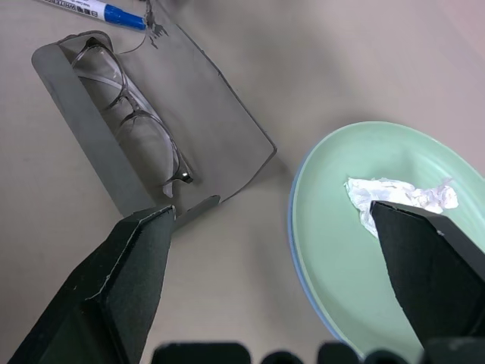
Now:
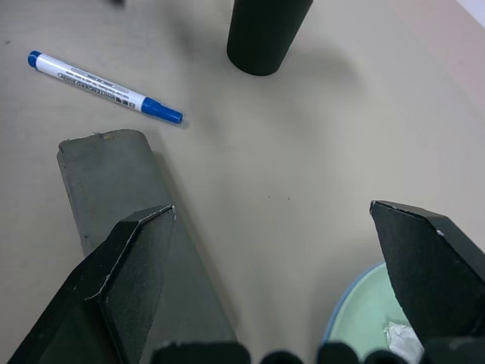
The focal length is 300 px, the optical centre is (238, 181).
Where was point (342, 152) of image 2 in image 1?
[303, 47]
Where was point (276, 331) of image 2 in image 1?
[254, 194]
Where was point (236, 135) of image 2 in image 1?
[200, 37]
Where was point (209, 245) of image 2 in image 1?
[188, 132]
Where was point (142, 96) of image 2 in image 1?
[102, 4]
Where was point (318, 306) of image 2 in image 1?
[288, 173]
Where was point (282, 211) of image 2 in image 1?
[250, 100]
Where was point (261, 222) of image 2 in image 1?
[232, 111]
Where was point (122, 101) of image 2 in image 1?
[83, 10]
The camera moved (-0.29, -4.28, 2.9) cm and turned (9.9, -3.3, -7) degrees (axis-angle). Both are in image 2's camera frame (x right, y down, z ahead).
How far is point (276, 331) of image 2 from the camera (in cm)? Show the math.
In image 1: (254, 194)
Lens distortion: small
Corrected for the turn = (254, 194) rotated by (-9.9, 3.3, 7) degrees = (267, 250)
Parallax in y = 250 - 331 = -81 px
Pixels from centre = 250 - 181 = 69 px
Depth = (focal length * move down - pixels from centre * move ahead) / parallax = (300 * (-4.28) - 69 * 2.9) / (-81) = (-1284 - 200.1) / (-81) = -1484.1 / (-81) = 18.3 cm
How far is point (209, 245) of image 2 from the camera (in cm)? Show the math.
In image 1: (188, 132)
Lens distortion: small
Corrected for the turn = (188, 132) rotated by (-9.9, 3.3, 7) degrees = (209, 180)
Parallax in y = 180 - 245 = -65 px
Pixels from centre = 180 - 181 = -1 px
Depth = (focal length * move down - pixels from centre * move ahead) / parallax = (300 * (-4.28) - (-1) * 2.9) / (-65) = (-1284 - (-2.9)) / (-65) = -1281.1 / (-65) = 19.7 cm
